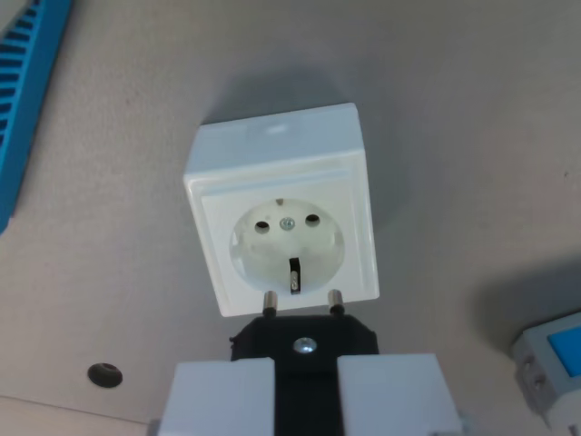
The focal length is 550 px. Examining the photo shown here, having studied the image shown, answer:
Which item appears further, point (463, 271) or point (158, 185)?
point (463, 271)

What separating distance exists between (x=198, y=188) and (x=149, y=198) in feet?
0.205

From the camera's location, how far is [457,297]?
0.261 m

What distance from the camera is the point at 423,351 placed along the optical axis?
0.914ft

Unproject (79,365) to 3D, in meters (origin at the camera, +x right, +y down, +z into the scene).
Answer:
(-0.110, 0.073, 0.284)

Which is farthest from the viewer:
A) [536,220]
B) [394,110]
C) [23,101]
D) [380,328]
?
[380,328]

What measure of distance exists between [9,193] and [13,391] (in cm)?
12.8

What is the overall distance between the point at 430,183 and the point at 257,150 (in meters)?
0.083

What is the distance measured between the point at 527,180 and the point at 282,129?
0.108 meters

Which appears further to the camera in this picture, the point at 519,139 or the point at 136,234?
the point at 136,234

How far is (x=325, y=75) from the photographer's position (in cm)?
21.0

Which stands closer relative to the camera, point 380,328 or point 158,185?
point 158,185

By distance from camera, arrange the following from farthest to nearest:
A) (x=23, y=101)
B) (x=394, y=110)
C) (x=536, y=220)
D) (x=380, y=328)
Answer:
(x=380, y=328), (x=536, y=220), (x=394, y=110), (x=23, y=101)

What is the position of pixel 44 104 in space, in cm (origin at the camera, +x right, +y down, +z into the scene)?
(-9.7, -4.7, 21.7)

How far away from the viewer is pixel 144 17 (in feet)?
0.658

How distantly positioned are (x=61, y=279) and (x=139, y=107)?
0.312 ft

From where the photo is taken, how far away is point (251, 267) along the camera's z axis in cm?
20.1

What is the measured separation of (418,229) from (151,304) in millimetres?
131

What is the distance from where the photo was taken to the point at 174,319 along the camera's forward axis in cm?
26.9

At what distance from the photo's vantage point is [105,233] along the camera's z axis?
0.245m

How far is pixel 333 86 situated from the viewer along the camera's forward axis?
21.2 centimetres

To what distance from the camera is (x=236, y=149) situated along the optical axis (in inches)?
7.58

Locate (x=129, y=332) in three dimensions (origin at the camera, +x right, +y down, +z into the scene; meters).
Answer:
(-0.081, 0.055, 0.273)
